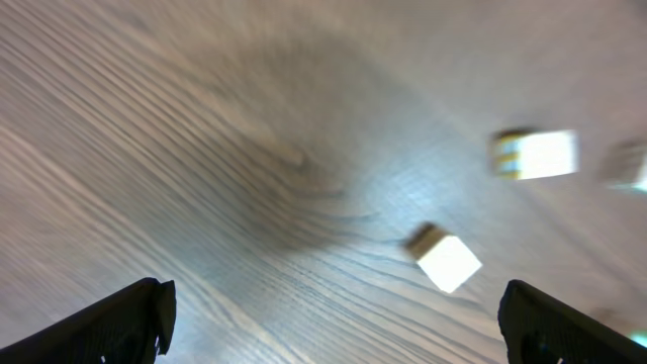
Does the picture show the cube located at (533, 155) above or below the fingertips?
above
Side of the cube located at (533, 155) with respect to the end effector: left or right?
right
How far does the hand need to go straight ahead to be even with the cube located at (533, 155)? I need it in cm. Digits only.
13.7
